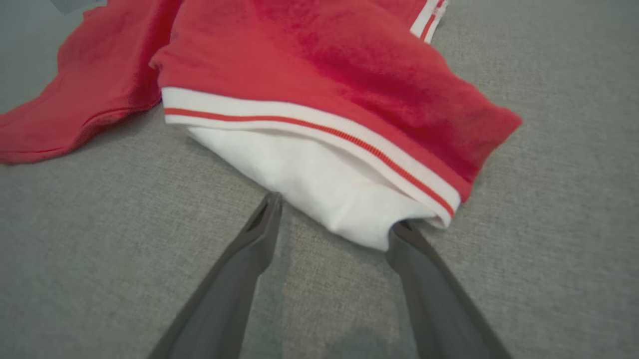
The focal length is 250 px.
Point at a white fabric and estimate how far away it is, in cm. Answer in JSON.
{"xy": [325, 180], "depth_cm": 10.1}
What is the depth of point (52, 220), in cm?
13.1
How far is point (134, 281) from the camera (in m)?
0.106
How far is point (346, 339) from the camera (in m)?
0.083
